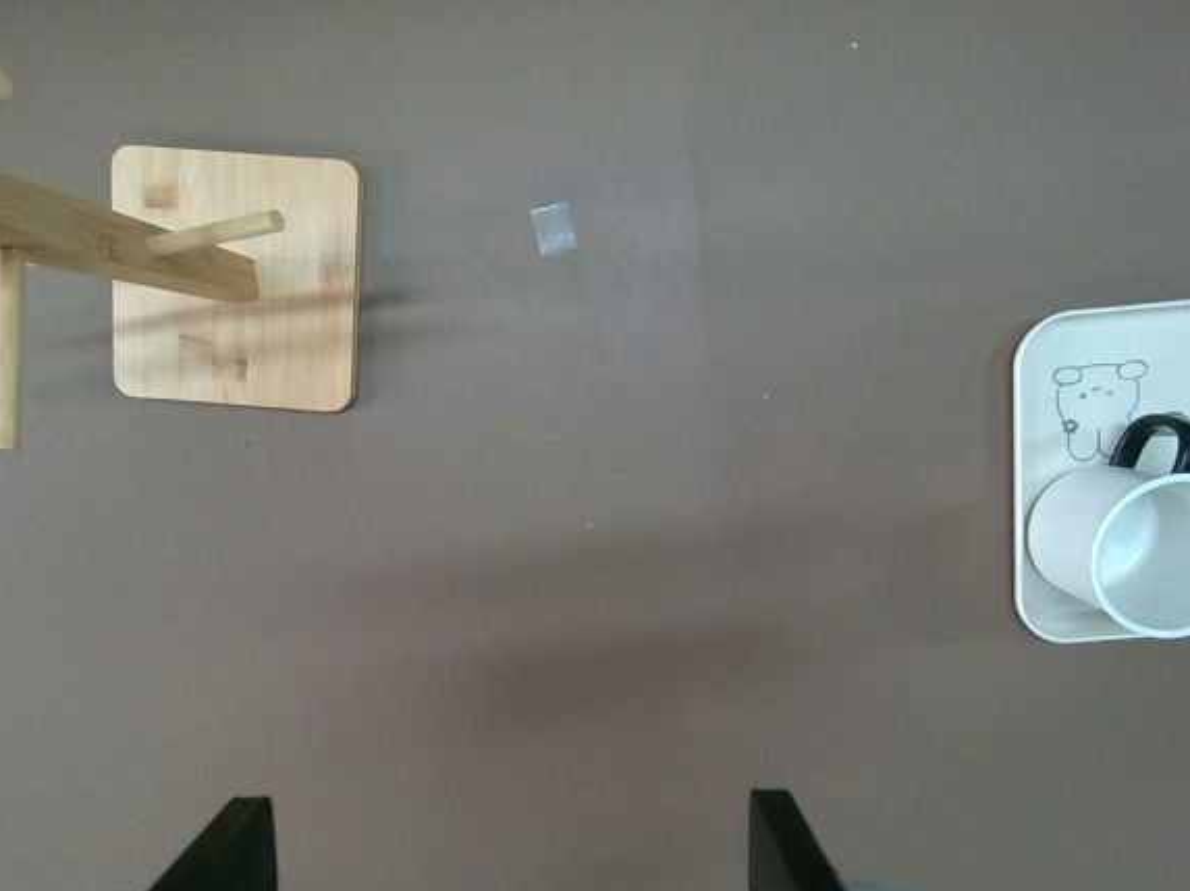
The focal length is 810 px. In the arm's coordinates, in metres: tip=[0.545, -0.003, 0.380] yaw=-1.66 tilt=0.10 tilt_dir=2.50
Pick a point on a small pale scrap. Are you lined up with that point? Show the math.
Small pale scrap: pixel (553, 229)
Where the gripper would land: (581, 501)
Gap right in the image ≈ -0.015 m
Gap up in the image ≈ 0.177 m
Image right, in the arm's axes = (cos(yaw), sin(yaw)) = (cos(-1.66), sin(-1.66)) = (-0.089, -0.996)
Image up, in the arm's axes = (-sin(yaw), cos(yaw)) = (0.996, -0.089)
Move = gap right × image right + gap up × image up = -0.015 × (-0.089, -0.996) + 0.177 × (0.996, -0.089) = (0.178, -0.001) m
Goal = tip + move = (0.545, -0.003) + (0.178, -0.001) = (0.723, -0.004) m
Length of the move = √(0.178² + (-0.001)²) = 0.178 m
Lined up (within 0.02 m)? 0.178 ≥ 0.02, so no
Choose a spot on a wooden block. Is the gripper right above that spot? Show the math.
Wooden block: pixel (277, 352)
Where the gripper would land: (581, 501)
Gap right in the image ≈ -0.198 m
Gap up in the image ≈ 0.105 m
Image right, in the arm's axes = (cos(yaw), sin(yaw)) = (cos(-1.66), sin(-1.66)) = (-0.089, -0.996)
Image up, in the arm's axes = (-sin(yaw), cos(yaw)) = (0.996, -0.089)
Move = gap right × image right + gap up × image up = -0.198 × (-0.089, -0.996) + 0.105 × (0.996, -0.089) = (0.122, 0.188) m
Goal = tip + move = (0.545, -0.003) + (0.122, 0.188) = (0.667, 0.185) m
Length of the move = √(0.122² + 0.188²) = 0.224 m
Lined up (within 0.02 m)? 0.224 ≥ 0.02, so no
